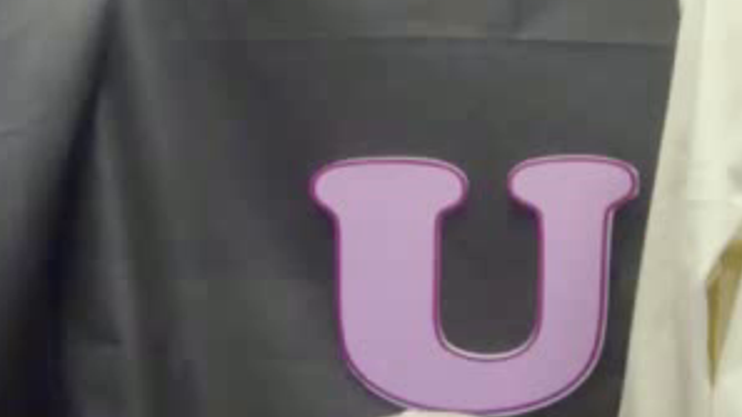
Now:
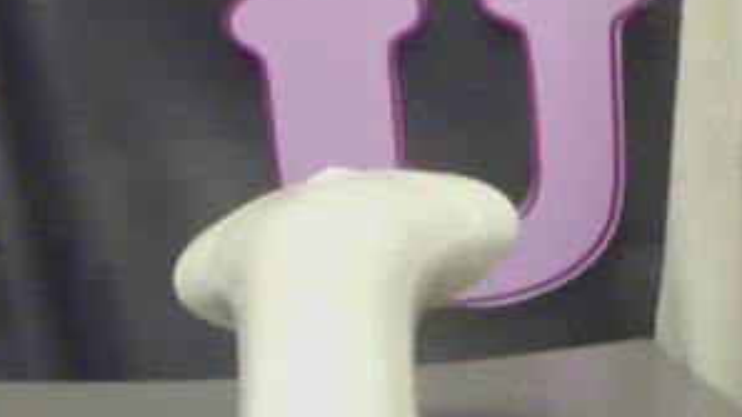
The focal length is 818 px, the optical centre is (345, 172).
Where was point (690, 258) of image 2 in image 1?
[642, 374]
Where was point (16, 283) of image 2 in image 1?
[129, 371]
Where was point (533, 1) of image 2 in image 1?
[549, 191]
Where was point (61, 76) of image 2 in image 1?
[173, 211]
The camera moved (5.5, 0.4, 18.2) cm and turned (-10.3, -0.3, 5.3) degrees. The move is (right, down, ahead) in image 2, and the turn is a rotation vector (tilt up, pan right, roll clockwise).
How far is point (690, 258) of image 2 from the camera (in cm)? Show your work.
In image 1: (642, 374)
Lens distortion: too large to triangulate
Depth by eye ≈ 31.9 cm
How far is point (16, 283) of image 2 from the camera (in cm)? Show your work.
In image 1: (129, 371)
Lens distortion: too large to triangulate
Depth by eye ≈ 56.5 cm
